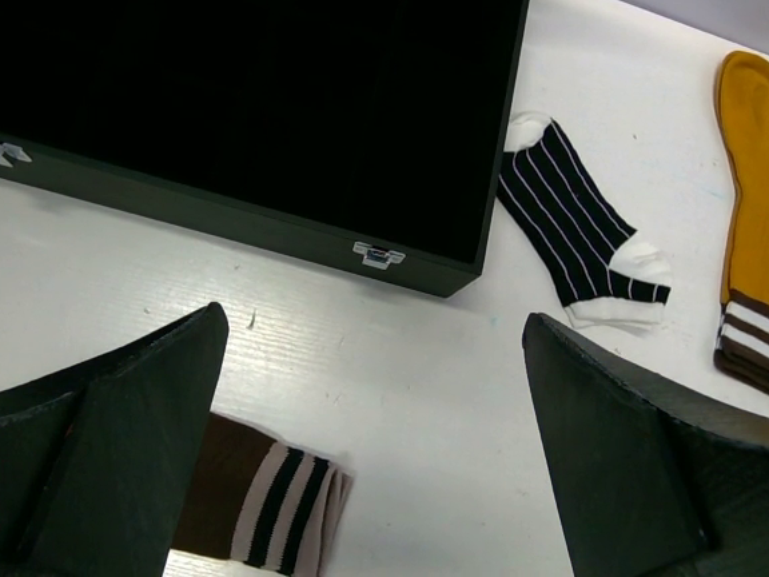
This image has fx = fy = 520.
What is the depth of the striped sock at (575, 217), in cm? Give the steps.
Real size ≈ 19.4 cm
Endpoints: (516, 116), (638, 325)
Size in pixels = √((638 − 516)² + (325 − 116)²) = 242 px
Distance from the camera = focal length × real size / size in pixels = 520 × 19.4 / 242 = 41.7 cm
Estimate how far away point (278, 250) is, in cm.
36.9
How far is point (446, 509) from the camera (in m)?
0.354
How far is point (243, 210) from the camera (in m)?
0.306
